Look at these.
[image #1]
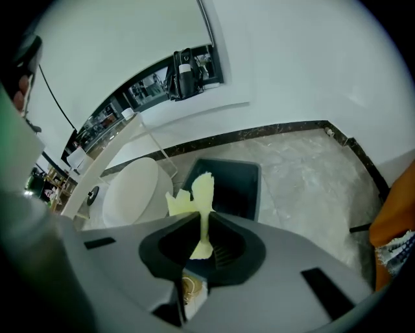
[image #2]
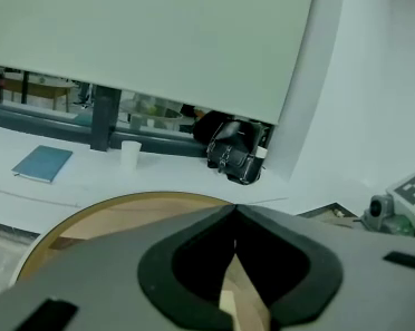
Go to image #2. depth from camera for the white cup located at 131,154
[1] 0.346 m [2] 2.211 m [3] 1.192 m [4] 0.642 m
[4] 0.642 m
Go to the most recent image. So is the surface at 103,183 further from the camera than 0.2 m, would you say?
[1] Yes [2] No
[1] Yes
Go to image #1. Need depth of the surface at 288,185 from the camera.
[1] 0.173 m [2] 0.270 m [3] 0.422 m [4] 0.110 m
[3] 0.422 m
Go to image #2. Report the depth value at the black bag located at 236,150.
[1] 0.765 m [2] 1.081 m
[1] 0.765 m
